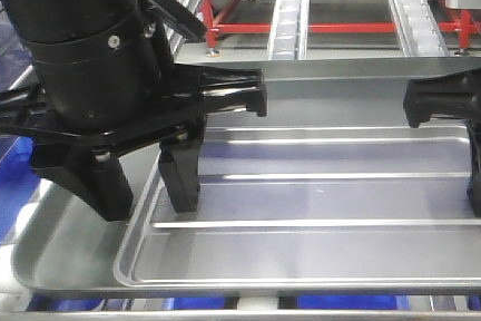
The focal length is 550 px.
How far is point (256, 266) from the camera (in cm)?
31.2
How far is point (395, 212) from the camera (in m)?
0.347
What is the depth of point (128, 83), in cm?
26.6
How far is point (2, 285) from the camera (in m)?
0.322
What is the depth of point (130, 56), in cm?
26.2
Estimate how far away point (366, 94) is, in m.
0.474
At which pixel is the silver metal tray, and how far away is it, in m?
(272, 205), 0.356 m
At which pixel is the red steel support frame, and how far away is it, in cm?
(452, 10), 33.3 cm
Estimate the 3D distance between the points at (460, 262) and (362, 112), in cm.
16.7
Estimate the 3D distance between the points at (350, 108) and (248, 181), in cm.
11.9
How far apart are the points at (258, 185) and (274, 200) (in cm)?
1.8
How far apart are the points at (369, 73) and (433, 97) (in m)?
0.210
